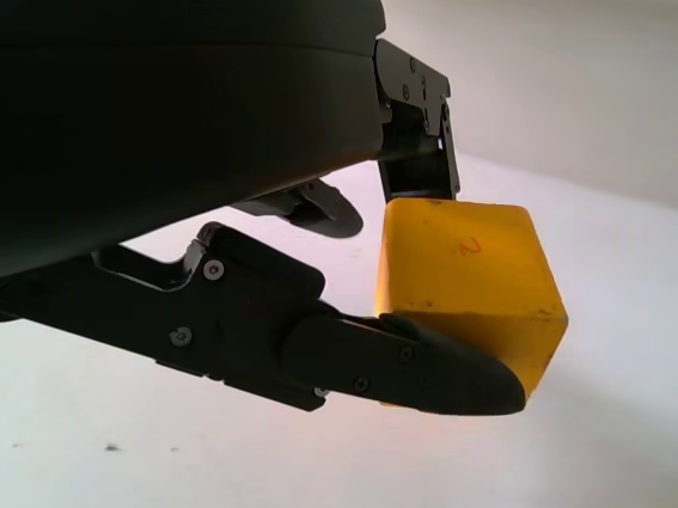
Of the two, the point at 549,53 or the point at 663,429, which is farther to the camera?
the point at 549,53

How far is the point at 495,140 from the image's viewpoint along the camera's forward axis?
421 millimetres

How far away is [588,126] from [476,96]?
0.095m

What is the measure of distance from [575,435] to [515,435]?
0.024 metres

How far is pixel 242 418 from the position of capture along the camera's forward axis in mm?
170

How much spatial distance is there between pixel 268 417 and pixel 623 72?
1.200 ft

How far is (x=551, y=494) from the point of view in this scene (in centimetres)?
15.5

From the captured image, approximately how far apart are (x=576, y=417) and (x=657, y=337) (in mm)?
85

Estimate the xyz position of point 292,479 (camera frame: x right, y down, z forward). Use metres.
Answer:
(-0.015, 0.073, 0.151)

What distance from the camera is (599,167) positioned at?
391 millimetres

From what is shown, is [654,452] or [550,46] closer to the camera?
[654,452]

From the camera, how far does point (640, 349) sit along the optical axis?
224 millimetres

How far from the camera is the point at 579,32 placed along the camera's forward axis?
0.354m

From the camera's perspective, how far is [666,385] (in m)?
0.205

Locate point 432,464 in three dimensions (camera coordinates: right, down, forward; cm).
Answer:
(3.2, 7.3, 16.1)

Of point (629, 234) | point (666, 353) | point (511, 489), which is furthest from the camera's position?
point (629, 234)

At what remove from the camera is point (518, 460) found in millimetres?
165
